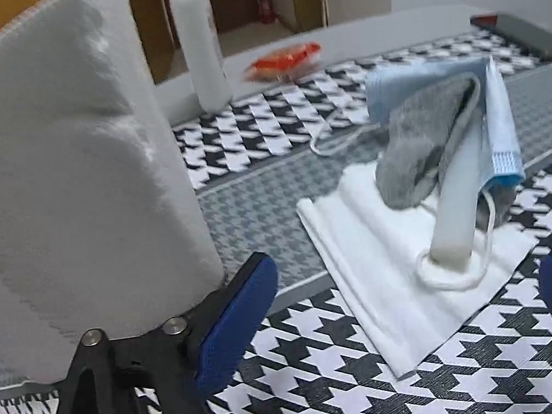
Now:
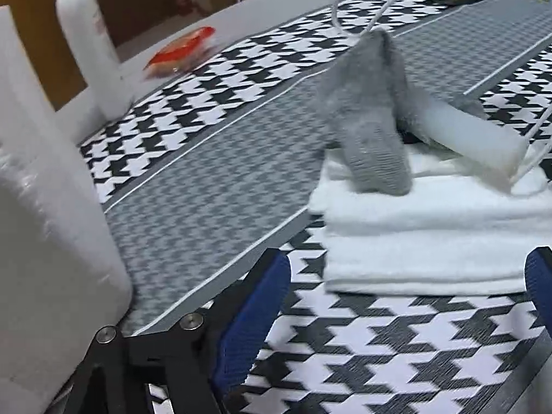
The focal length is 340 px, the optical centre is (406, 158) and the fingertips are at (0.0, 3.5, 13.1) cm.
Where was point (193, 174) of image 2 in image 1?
[297, 180]
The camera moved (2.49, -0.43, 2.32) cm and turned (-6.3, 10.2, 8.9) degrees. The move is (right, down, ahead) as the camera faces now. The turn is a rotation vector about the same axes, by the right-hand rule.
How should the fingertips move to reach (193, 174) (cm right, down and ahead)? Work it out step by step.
In image 1: (297, 180)
Lens distortion: too large to triangulate
Depth by eye ≈ 18.8 cm
Right of the camera ≈ -13.8 cm
Down from the camera ≈ 1.0 cm
Offset = (right, down, depth) - fingertips = (-13.8, 1.0, 18.8) - (0.0, 3.5, 13.1) = (-13.8, -2.5, 5.7) cm
Would the fingertips close on that exact spot? no
